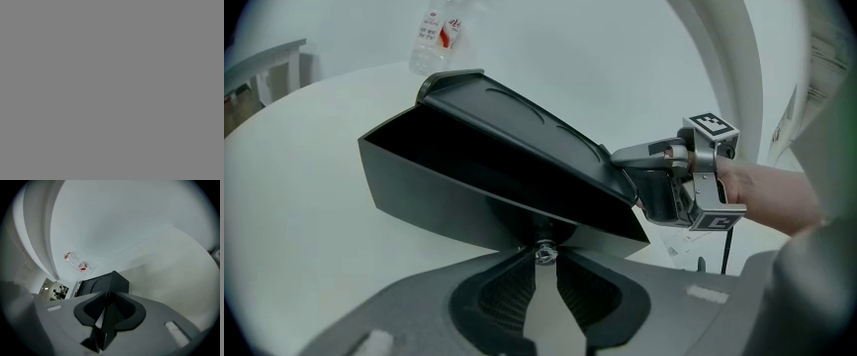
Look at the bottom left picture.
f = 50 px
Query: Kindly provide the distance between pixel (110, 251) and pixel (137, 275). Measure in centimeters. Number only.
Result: 23.0
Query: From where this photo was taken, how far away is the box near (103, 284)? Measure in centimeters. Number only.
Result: 14.1
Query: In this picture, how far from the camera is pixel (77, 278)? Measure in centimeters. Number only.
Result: 85.3
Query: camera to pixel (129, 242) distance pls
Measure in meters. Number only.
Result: 0.262
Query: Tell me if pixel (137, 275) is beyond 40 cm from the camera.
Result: No.
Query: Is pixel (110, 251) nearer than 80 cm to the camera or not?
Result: Yes.
